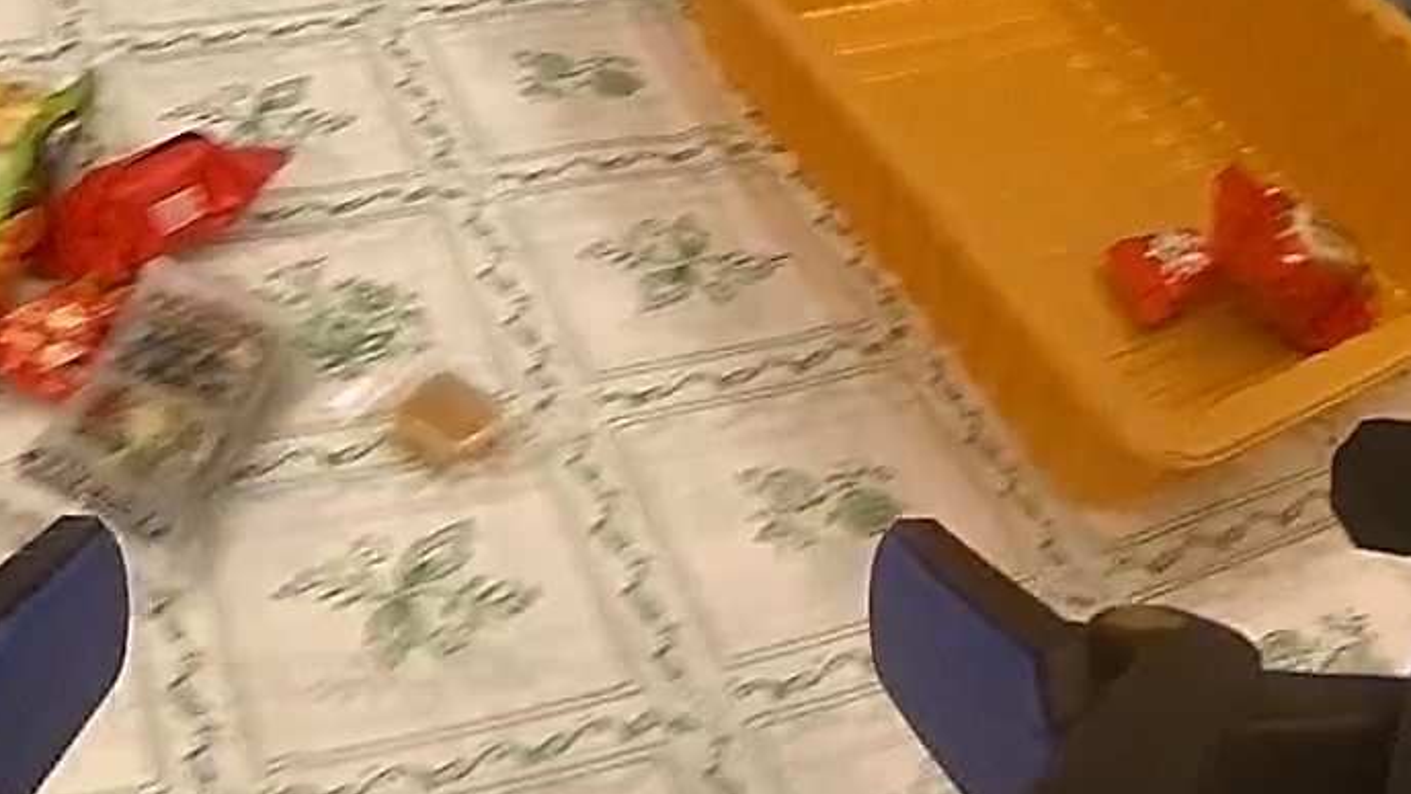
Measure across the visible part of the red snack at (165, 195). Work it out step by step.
Actual size ≈ 6.3 cm
Opposite edges: (43, 256), (264, 146)
Apparent size = sqrt((264 - 43)^2 + (256 - 146)^2) = 247 px
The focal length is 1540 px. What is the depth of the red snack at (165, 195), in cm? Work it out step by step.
Depth = focal length * actual size / apparent size = 1540 * 6.3 / 247 = 39.3 cm
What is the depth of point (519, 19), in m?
0.491
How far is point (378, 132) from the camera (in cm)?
44.3
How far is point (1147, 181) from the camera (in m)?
0.453
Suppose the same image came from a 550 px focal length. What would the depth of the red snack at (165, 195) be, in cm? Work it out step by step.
Depth = focal length * actual size / apparent size = 550 * 6.3 / 247 = 14.0 cm
